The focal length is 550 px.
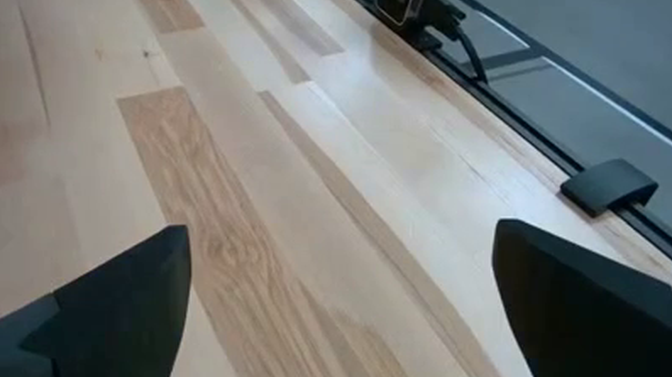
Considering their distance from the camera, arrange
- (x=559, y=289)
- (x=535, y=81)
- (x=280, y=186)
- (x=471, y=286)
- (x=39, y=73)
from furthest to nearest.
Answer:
(x=535, y=81) → (x=39, y=73) → (x=280, y=186) → (x=471, y=286) → (x=559, y=289)

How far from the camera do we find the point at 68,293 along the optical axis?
73 millimetres

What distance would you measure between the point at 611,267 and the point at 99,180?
27.3 cm

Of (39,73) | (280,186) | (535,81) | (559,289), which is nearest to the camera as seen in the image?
(559,289)

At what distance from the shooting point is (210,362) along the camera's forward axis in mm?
230

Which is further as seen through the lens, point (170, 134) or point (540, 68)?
point (540, 68)

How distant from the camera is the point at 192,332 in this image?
238 mm

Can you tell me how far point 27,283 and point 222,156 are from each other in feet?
0.410

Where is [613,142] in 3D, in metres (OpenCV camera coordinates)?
(0.983, -0.165, 2.004)

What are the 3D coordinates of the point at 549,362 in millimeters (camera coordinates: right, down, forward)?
(34, 28, 92)

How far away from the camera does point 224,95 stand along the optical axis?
36.9 centimetres

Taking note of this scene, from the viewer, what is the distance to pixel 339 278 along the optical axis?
10.64 inches

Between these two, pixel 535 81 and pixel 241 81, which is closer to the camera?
pixel 241 81

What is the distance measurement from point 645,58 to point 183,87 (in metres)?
2.568

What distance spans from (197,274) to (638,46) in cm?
274.1

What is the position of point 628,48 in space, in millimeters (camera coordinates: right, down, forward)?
(1300, -628, 2482)

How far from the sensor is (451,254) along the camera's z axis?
0.953 feet

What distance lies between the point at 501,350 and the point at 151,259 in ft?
0.676

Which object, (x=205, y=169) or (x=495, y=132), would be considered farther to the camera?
(x=495, y=132)

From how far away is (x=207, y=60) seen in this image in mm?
399

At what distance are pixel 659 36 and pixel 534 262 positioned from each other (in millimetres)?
2976

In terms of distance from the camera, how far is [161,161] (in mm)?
314

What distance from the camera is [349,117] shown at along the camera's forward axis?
36.7cm
